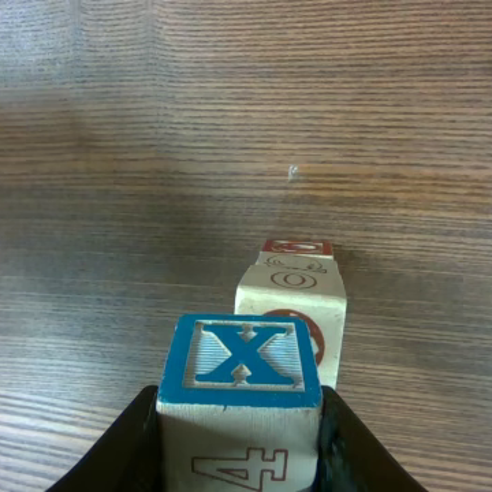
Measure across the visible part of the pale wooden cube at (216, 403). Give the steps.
Real span ≈ 2.9 cm
Edge pixels: (157, 403), (321, 403)
Span in pixels = 321 - 157 = 164 px
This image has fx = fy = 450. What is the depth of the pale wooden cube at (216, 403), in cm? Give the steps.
Depth = focal length × real span / span in pixels = 450 × 2.9 / 164 = 8.0 cm
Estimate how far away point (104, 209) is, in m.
0.22
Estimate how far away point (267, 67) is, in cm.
19.7
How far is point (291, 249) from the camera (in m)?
0.19
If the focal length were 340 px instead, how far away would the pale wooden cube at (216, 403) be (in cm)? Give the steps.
Depth = focal length × real span / span in pixels = 340 × 2.9 / 164 = 6.0 cm
